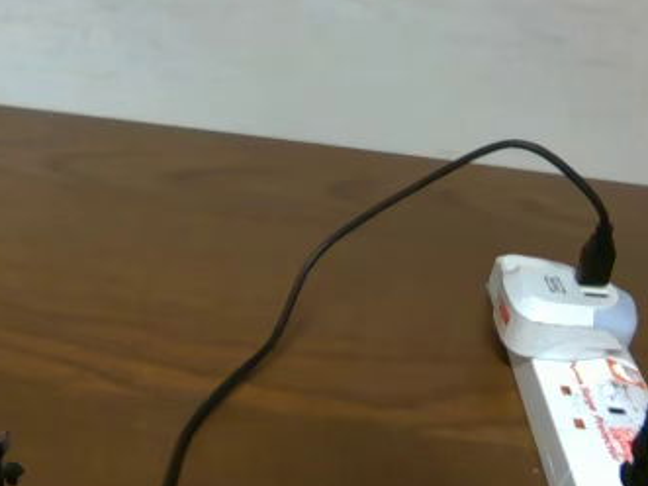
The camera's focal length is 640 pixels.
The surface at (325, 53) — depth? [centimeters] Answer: It's roughly 57.7 cm from the lens.
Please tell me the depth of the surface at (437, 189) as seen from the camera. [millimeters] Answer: It's about 549 mm away.
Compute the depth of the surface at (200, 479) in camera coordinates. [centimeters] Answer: Depth: 28.0 cm.
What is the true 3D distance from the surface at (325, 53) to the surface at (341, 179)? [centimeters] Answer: About 12.0 cm, straight-line.
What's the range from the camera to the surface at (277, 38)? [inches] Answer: About 22.5 in.
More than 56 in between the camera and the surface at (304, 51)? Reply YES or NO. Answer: NO
